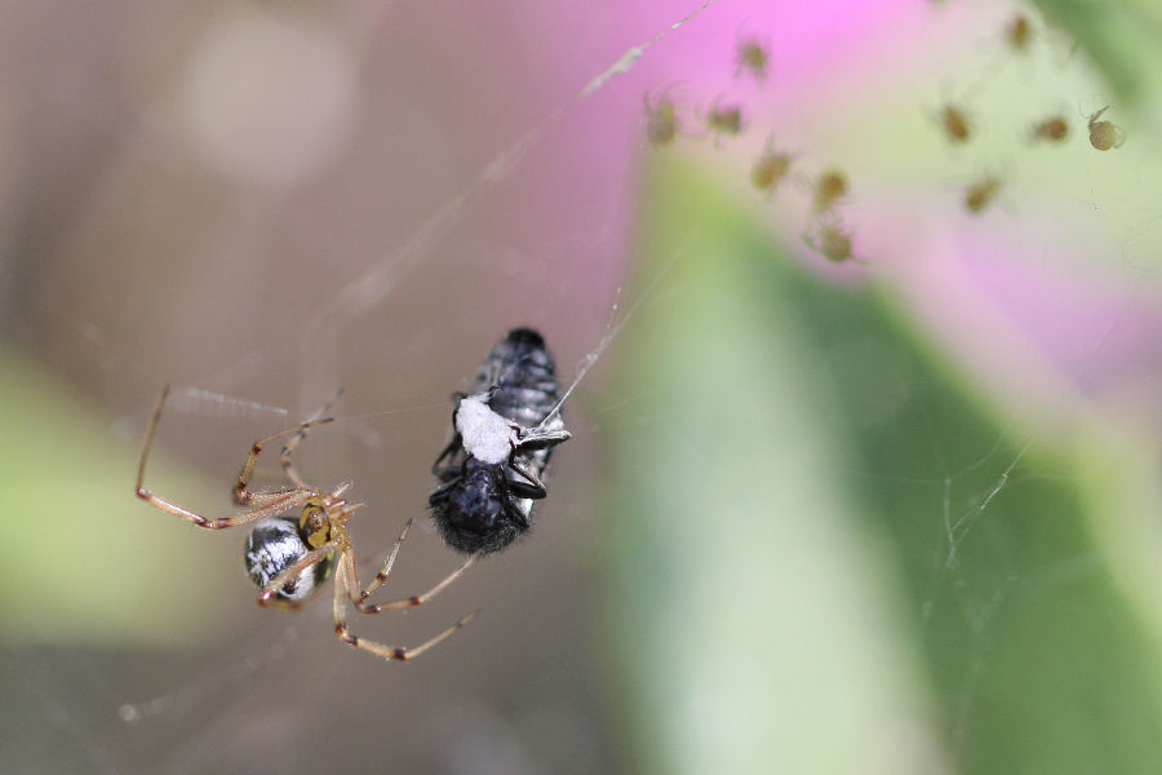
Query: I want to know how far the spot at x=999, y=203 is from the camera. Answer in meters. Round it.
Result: Around 0.04 m.
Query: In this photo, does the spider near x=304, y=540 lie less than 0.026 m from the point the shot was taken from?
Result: No.
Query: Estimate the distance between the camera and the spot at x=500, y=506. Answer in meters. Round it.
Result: 0.04 m or so.
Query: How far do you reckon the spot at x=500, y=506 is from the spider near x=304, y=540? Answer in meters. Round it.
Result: Just about 0.01 m.
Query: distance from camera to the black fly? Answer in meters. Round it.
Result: Estimated at 0.04 m.
